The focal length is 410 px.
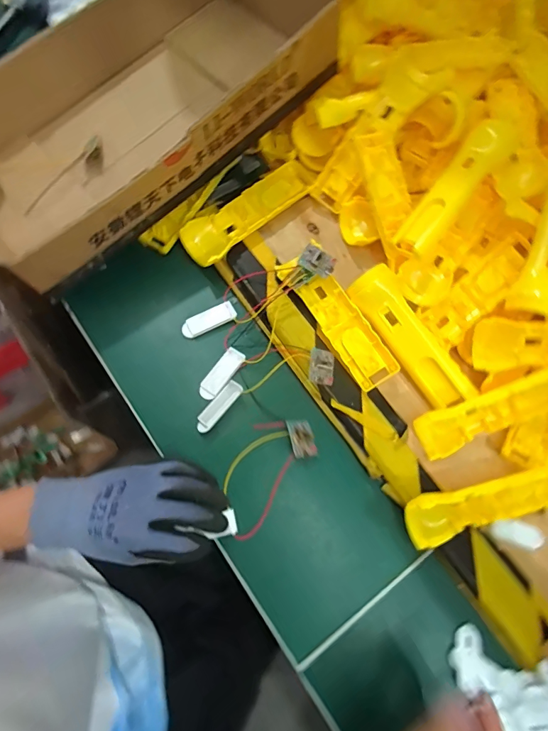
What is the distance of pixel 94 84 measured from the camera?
0.486 m

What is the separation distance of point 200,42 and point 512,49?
36.8 cm

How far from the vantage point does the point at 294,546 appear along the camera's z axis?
1.268 feet

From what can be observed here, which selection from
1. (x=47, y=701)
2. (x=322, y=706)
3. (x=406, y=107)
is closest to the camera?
(x=47, y=701)

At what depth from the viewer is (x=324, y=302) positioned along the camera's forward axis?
1.416 feet

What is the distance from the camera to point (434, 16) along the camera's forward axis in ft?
1.578

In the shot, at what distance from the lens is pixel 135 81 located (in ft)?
1.609

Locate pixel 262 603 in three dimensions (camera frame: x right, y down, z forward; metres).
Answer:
(-0.010, 0.217, 0.372)

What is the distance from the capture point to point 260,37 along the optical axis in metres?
0.519

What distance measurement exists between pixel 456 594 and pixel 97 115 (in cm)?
63.7

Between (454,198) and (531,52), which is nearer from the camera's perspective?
(454,198)

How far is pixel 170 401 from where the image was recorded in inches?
16.11

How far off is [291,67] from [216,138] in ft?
0.340

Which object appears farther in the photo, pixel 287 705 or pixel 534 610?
pixel 287 705

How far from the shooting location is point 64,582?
15.84 inches

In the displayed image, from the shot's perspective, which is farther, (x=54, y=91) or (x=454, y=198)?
(x=54, y=91)

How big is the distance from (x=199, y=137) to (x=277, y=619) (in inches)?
17.65

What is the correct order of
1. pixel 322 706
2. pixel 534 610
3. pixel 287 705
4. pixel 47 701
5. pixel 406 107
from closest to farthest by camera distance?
pixel 47 701, pixel 322 706, pixel 534 610, pixel 406 107, pixel 287 705

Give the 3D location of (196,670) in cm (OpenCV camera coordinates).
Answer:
(-8.1, 31.6, 42.4)

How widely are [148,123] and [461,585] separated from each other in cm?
59.1

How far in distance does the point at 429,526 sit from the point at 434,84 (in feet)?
1.492

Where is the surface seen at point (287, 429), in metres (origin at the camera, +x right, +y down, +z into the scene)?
(0.013, 0.062, 0.400)

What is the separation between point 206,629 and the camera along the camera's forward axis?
1.461 ft
